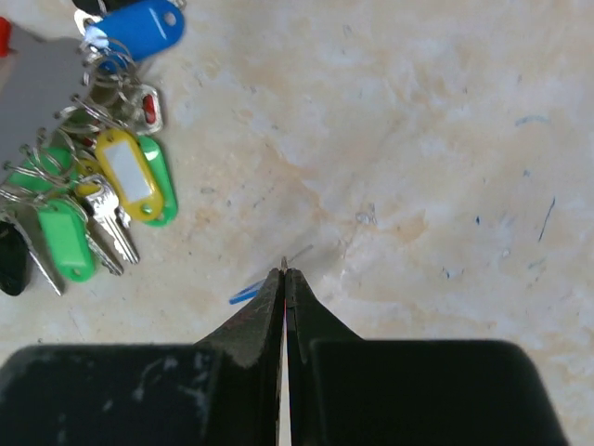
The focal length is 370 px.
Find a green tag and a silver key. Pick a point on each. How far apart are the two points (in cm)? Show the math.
Green tag: at (62, 225), depth ≈ 18.7 cm
Silver key: at (23, 217), depth ≈ 19.3 cm
Gap in the image plane ≈ 2.5 cm
Depth gap = 19.3 − 18.7 = 0.6 cm
Total distance = √(gap in the image plane² + depth gap²) = √(2.5² + 0.6²) = 2.6 cm
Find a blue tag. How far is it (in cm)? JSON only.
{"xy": [147, 27], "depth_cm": 17.4}
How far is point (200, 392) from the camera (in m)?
0.03
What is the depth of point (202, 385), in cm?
3.1
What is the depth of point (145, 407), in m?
0.03
